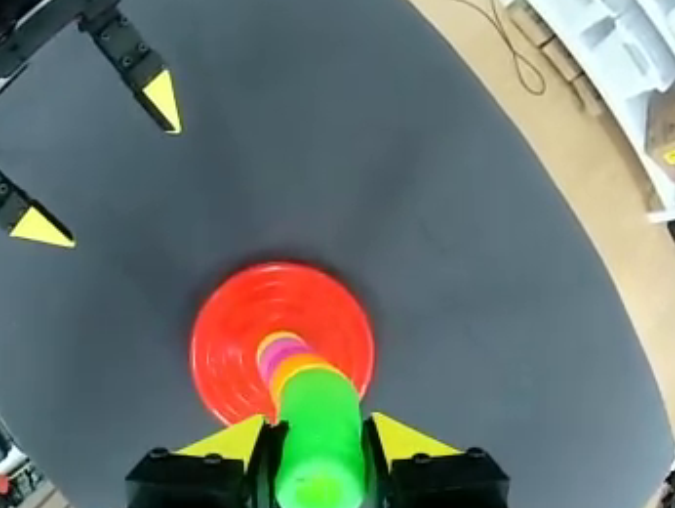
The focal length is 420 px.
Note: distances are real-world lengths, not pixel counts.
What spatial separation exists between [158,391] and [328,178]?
0.27 meters

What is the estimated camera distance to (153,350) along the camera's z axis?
35.8cm

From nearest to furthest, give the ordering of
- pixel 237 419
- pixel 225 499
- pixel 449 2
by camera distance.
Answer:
pixel 225 499 → pixel 237 419 → pixel 449 2

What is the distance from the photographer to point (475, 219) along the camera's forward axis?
432 mm

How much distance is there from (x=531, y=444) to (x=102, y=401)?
19.18 inches

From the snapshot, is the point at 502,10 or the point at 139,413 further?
the point at 502,10

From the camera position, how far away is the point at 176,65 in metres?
0.38

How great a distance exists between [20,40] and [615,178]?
1746 mm

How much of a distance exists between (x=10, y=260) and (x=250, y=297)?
0.27m

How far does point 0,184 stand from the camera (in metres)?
0.15

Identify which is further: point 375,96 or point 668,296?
point 668,296

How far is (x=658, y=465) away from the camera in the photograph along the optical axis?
1.564 feet

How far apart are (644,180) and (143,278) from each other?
1.83 m

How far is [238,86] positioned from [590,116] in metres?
1.50

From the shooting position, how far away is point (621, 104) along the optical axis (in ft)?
3.94

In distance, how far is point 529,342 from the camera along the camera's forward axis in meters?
0.43

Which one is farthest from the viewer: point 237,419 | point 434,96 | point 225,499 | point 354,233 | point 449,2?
point 449,2

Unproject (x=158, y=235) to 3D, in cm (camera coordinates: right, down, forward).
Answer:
(-17.0, -1.9, 36.9)

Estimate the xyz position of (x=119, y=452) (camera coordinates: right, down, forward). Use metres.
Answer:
(-0.220, 0.198, 0.341)

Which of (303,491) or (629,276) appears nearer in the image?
(303,491)

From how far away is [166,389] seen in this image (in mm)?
357

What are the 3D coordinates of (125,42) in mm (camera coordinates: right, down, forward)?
(-113, -116, 180)

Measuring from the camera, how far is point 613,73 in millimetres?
1147
